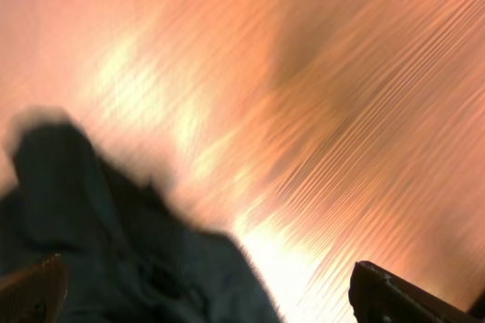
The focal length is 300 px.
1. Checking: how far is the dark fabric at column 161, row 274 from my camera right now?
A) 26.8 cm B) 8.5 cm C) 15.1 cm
A)
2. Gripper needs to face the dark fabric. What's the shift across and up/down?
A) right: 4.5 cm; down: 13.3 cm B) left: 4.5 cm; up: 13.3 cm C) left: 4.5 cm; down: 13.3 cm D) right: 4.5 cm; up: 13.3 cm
C)
